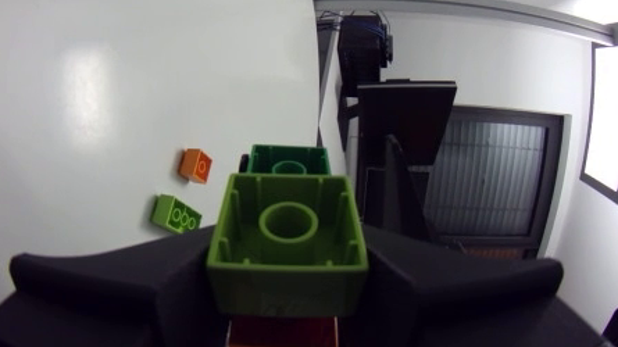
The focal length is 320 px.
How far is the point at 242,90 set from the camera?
0.472 metres

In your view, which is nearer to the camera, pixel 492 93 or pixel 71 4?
pixel 71 4

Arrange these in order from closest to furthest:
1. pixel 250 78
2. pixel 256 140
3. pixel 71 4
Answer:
1. pixel 71 4
2. pixel 250 78
3. pixel 256 140

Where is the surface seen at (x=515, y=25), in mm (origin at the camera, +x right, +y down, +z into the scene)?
(1542, -1012, 1749)

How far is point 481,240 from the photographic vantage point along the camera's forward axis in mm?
2513

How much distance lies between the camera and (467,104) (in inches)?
81.14

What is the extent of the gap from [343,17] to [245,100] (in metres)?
1.108

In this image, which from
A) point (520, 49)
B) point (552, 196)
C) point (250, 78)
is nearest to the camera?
point (250, 78)

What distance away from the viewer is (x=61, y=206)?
18.3cm

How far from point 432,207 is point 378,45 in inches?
69.05

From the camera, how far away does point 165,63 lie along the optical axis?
28.9 centimetres

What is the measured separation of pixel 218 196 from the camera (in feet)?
1.411

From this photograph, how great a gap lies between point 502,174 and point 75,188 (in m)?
2.865

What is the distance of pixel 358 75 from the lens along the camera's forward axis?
1.465 metres

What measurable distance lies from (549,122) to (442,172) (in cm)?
109.1

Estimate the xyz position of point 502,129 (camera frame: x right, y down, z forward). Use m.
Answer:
(1.625, -0.320, 2.272)

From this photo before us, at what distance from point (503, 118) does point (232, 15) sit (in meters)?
2.455

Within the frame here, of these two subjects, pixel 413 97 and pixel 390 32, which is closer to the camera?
pixel 413 97

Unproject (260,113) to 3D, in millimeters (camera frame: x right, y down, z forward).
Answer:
(-87, -107, 552)

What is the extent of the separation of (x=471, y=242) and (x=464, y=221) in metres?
0.207

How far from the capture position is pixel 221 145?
1.401 ft

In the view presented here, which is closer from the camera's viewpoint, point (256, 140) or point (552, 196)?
point (256, 140)

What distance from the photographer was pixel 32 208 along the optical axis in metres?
0.156
